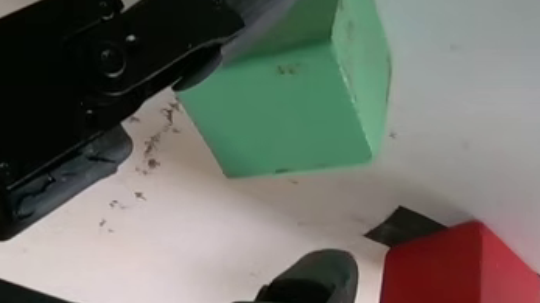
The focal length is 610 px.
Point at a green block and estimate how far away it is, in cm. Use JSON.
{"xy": [298, 72], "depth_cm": 15.3}
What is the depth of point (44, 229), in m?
0.356
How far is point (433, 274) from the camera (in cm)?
25.5
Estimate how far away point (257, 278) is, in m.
0.338
